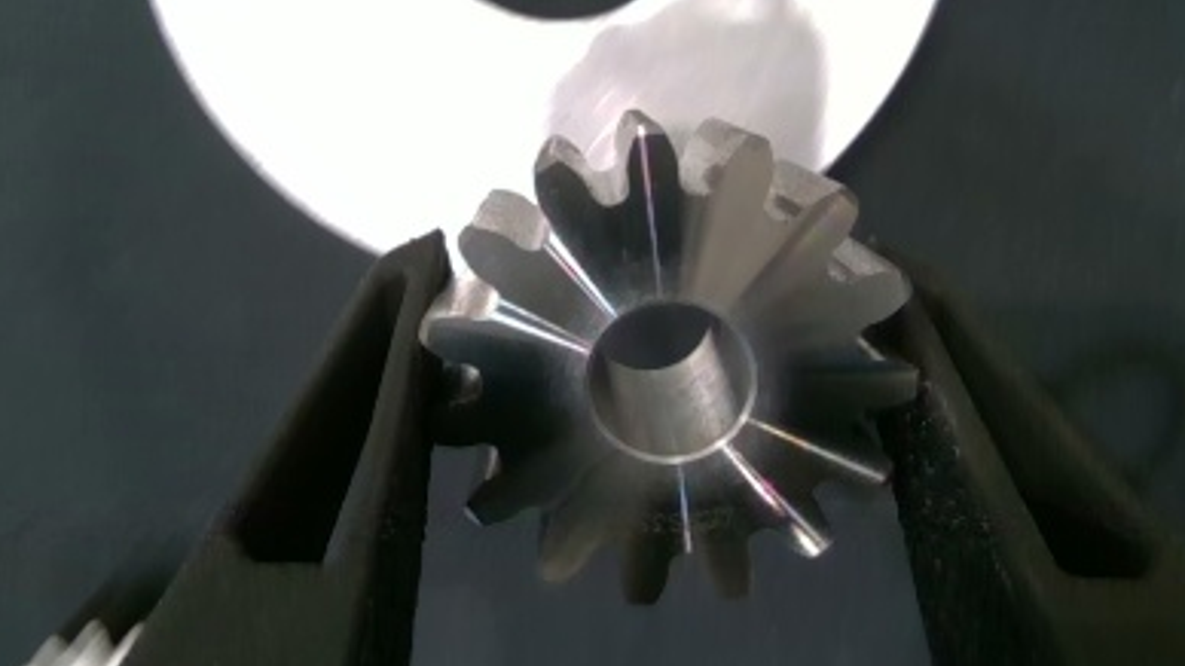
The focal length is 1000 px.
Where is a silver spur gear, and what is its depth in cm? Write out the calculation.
Position in the image: (658, 383)
Endpoints: (484, 202), (816, 486)
Size in the image = sqrt((816 - 484)^2 + (486 - 202)^2) = 437 px
True size: about 4.4 cm
Depth = focal length * true size / size in the image = 1000 * 4.4 / 437 = 10.1 cm
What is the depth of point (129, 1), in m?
0.175
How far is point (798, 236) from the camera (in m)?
0.097
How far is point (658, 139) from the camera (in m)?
0.097
